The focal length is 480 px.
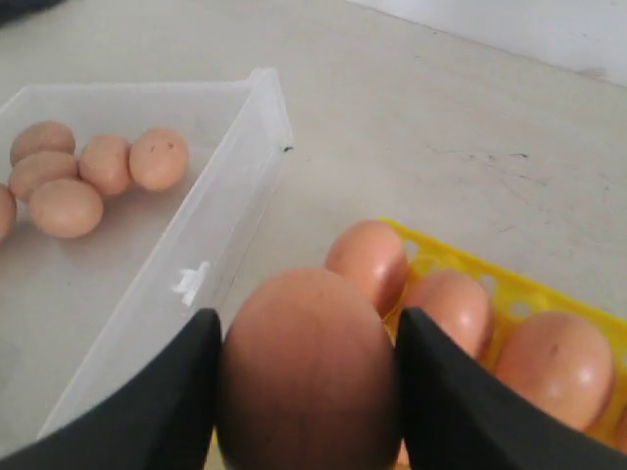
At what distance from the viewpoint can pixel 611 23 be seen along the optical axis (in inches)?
14.90

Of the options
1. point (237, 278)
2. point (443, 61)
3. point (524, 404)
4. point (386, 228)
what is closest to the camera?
point (524, 404)

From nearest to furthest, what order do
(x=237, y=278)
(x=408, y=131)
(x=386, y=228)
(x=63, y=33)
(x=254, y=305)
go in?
(x=254, y=305) → (x=386, y=228) → (x=237, y=278) → (x=408, y=131) → (x=63, y=33)

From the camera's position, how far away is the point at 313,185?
382mm

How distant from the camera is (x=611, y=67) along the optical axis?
1.305 feet

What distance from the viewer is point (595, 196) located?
32.5cm

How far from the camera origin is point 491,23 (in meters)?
0.458

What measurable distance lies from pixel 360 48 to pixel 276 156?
180mm

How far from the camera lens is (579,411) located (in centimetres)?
18.0

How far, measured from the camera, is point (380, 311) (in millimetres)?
241

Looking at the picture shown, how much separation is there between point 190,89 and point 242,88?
4.2cm

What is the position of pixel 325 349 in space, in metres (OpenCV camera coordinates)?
(0.003, 0.026, 0.092)

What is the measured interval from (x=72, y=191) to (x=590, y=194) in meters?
0.360

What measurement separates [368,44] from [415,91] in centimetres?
10.6

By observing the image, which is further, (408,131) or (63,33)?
(63,33)

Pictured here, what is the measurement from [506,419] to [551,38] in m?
0.433

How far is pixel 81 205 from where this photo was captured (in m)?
0.347

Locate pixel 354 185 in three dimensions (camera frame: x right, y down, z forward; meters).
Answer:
(0.033, -0.023, 0.374)

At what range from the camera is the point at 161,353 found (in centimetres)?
9.2

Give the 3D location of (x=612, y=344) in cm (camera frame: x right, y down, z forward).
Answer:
(13.9, 6.0, 22.4)

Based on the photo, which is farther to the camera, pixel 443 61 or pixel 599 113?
pixel 443 61

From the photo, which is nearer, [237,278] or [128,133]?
[237,278]

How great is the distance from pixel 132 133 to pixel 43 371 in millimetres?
211
